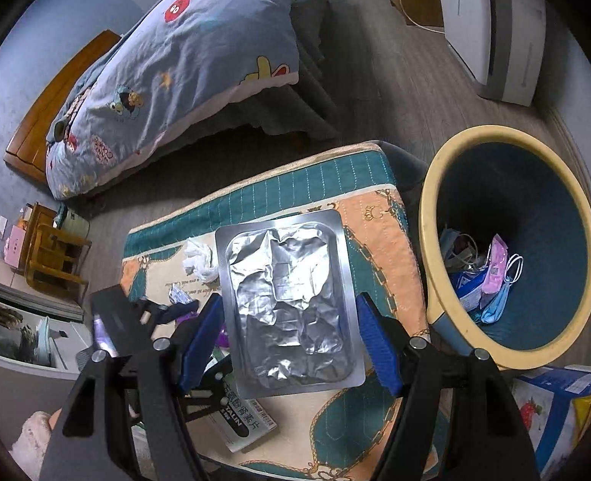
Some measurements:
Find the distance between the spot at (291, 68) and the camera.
Looks like 28.2cm.
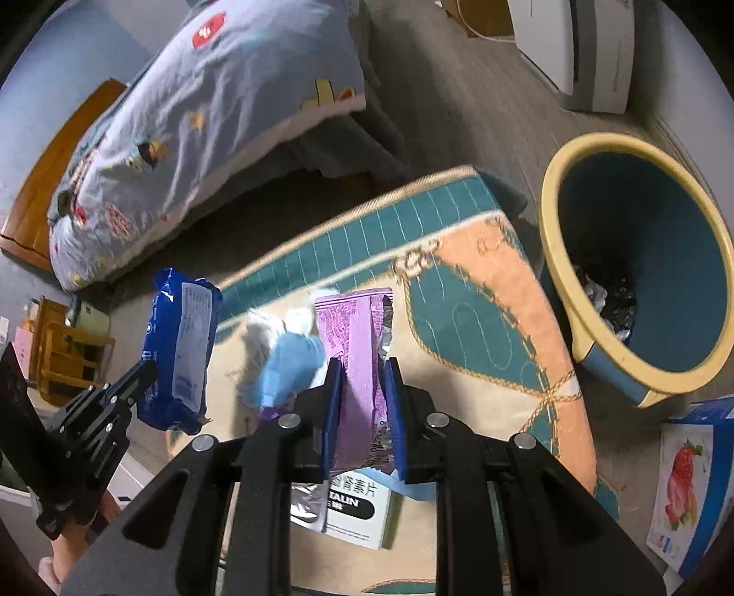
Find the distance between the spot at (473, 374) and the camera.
Looks like 20.2cm.
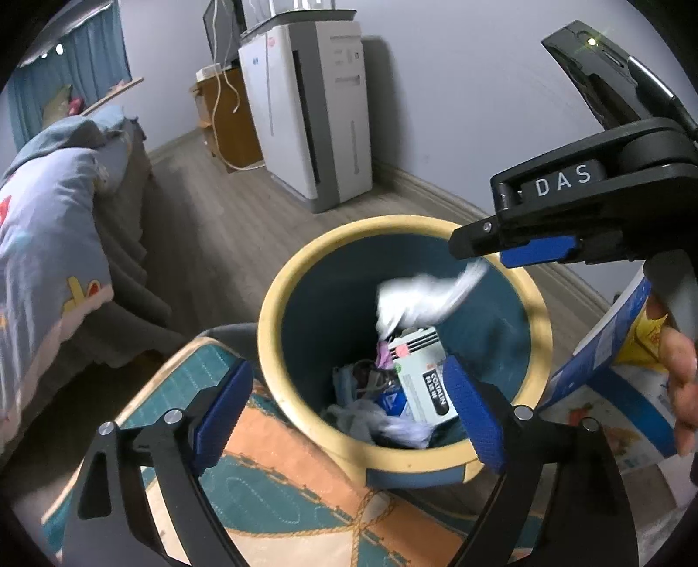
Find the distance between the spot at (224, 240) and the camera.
Looks like 75.2cm.
